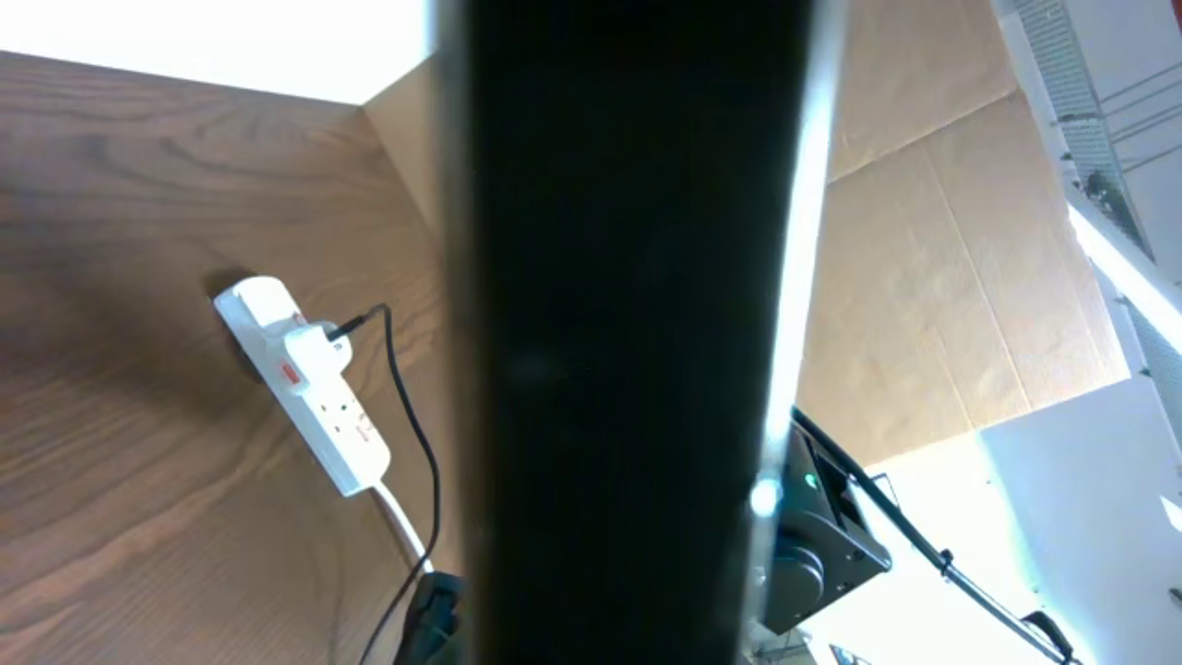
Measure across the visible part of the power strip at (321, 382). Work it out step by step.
Physical size ≈ 20.5 cm
Opposite edges: (250, 278), (383, 473)
Size in the image = √((383 - 250)² + (473 - 278)²) = 236 px
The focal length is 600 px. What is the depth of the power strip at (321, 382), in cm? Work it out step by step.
Distance from the camera = focal length · physical size / size in the image = 600 · 20.5 / 236 = 52.1 cm
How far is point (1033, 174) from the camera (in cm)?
72.1
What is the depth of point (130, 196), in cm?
46.3
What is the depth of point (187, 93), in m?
0.57
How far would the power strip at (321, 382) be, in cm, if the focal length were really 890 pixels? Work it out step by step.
Distance from the camera = focal length · physical size / size in the image = 890 · 20.5 / 236 = 77.3 cm
